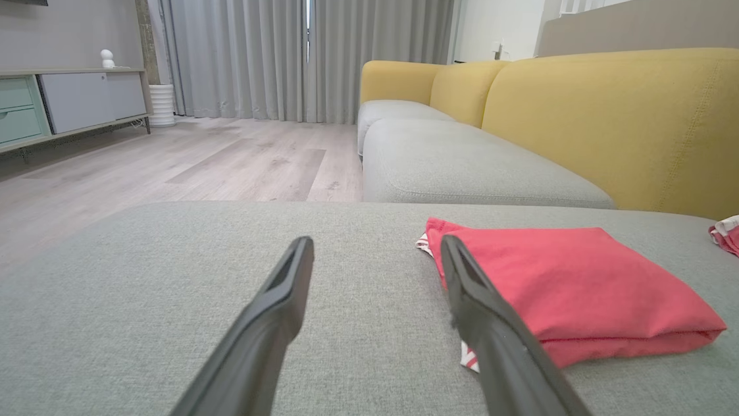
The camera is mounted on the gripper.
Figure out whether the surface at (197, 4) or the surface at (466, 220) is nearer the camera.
the surface at (466, 220)
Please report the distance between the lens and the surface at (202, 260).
12.4 inches
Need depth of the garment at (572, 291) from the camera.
9.1 inches
